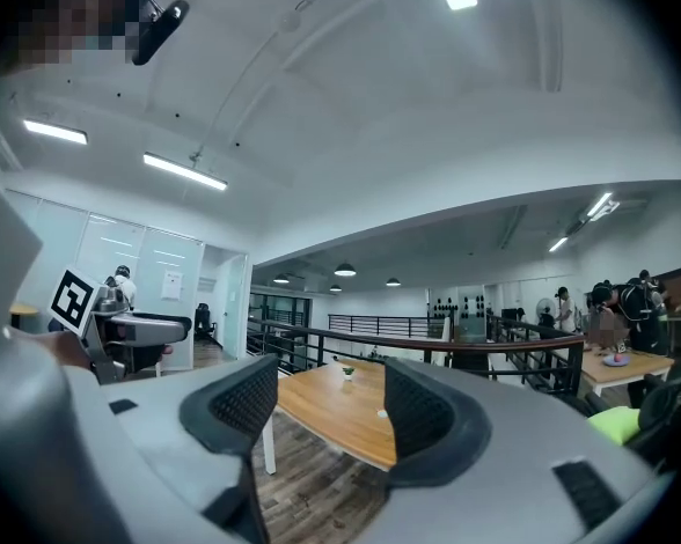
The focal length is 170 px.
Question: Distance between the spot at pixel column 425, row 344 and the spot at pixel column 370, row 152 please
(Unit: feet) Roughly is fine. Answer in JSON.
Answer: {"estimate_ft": 8}

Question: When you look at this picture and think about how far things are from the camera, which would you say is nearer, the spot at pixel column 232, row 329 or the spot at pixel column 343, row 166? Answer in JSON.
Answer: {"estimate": "spot at pixel column 343, row 166"}

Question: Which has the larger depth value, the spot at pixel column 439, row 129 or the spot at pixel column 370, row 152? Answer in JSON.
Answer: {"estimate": "spot at pixel column 370, row 152"}

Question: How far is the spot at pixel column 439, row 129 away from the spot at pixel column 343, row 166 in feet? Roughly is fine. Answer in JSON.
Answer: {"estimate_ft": 4}

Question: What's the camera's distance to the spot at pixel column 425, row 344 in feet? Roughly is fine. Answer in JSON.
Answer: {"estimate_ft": 5}

